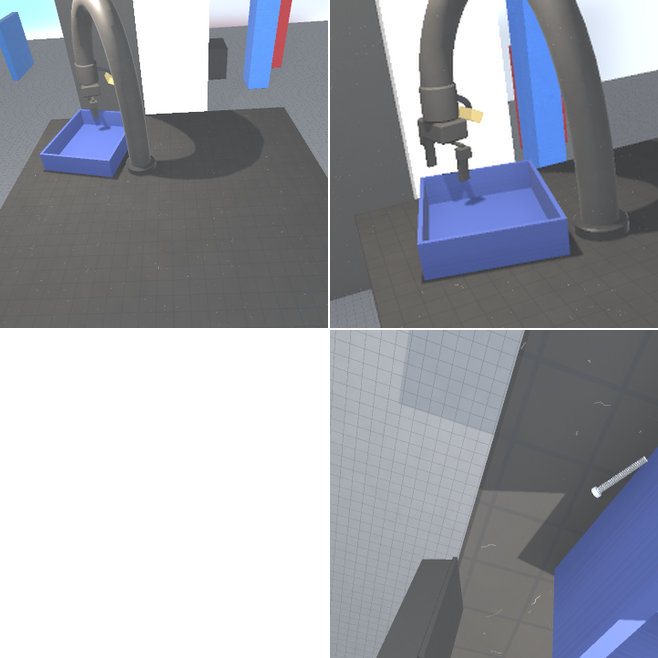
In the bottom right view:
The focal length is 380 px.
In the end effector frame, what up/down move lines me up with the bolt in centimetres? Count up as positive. +0.8
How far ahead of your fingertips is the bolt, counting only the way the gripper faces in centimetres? 5.7
